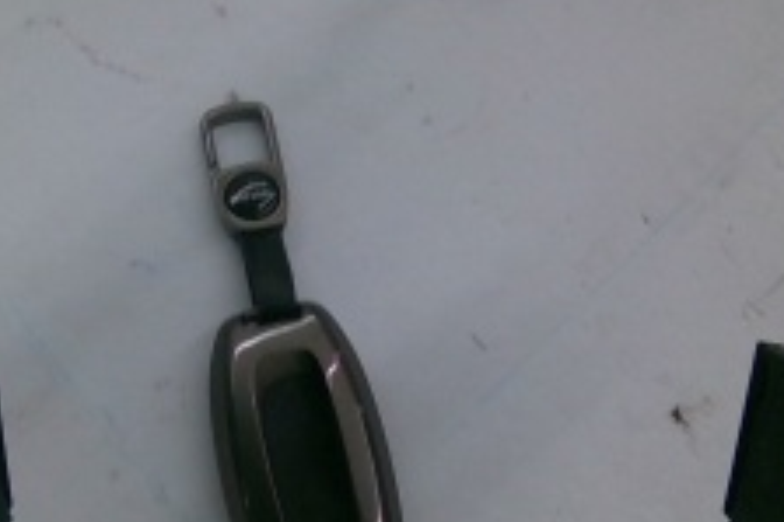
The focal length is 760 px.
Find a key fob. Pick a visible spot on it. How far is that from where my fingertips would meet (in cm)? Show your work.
Where the fingertips would meet: pixel (359, 369), depth ~ 11.2 cm
Key fob: pixel (299, 429), depth ~ 18.4 cm
Forward = object depth - fingertip depth = 18.4 - 11.2 = 7.2 cm
Right of the fingertips ~ -0.8 cm
Down from the fingertips ~ 1.9 cm
Total distance = sqrt(forward**2 + right**2 + down**2) = sqrt(7.2**2 + (-0.8)**2 + 1.9**2) = 7.5 cm
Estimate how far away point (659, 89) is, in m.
0.24
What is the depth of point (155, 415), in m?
0.20
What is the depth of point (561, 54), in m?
0.24
